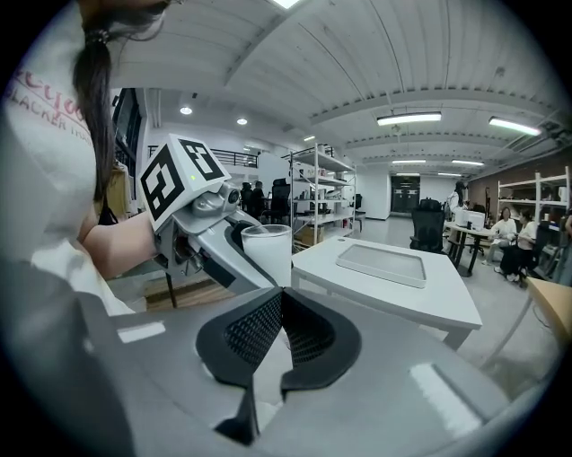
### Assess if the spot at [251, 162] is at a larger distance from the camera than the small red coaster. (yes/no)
Not in frame

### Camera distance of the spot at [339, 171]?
Approx. 3.49 metres

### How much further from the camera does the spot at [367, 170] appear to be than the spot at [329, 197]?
Approx. 2.49 metres

